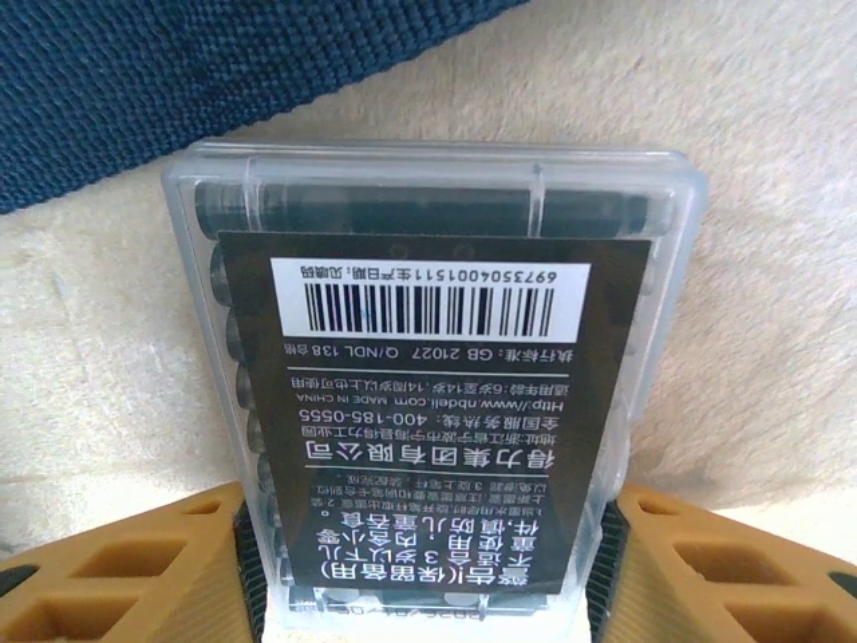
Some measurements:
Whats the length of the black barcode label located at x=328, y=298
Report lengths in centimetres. 3.4 cm
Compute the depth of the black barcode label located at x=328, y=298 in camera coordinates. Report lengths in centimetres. 5.8 cm
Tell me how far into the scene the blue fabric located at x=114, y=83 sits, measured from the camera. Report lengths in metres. 0.056 m
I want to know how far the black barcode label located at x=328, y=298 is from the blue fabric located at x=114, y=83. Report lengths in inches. 1.3 in
